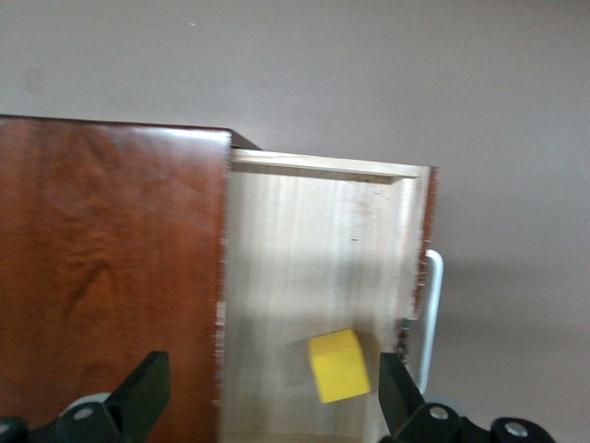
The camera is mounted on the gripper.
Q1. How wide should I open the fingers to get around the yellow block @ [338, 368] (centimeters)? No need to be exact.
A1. 5

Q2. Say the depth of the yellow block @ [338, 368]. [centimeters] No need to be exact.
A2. 35

